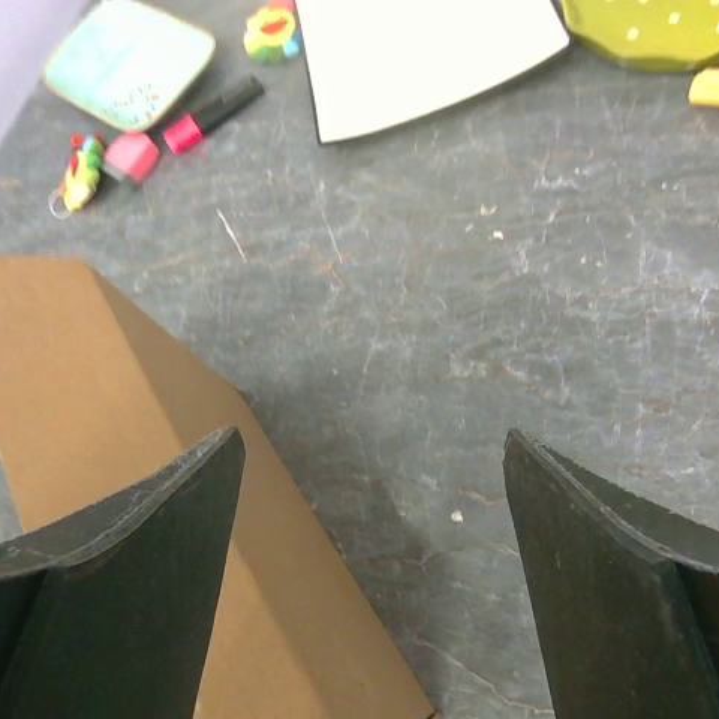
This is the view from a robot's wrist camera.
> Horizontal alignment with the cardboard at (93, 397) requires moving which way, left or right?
With the gripper as reference, the cardboard at (93, 397) sits to the left.
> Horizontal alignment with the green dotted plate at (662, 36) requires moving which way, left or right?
With the gripper as reference, the green dotted plate at (662, 36) sits to the right.
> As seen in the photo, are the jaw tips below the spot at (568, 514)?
Nope.
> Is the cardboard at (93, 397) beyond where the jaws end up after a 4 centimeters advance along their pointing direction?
Yep
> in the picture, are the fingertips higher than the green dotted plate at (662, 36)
Nope.
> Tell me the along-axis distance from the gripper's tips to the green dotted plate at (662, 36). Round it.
The along-axis distance from the fingertips to the green dotted plate at (662, 36) works out to 39 centimeters.
